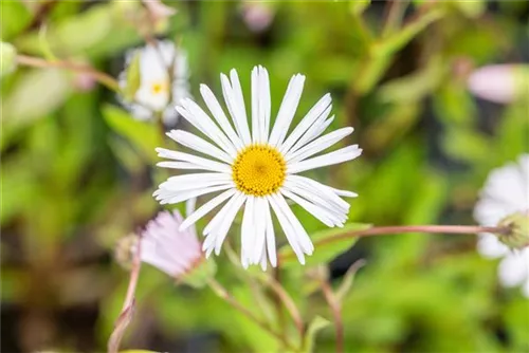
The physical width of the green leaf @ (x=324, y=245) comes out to 0.3cm.
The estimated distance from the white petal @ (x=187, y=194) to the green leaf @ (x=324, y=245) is 2.3cm.
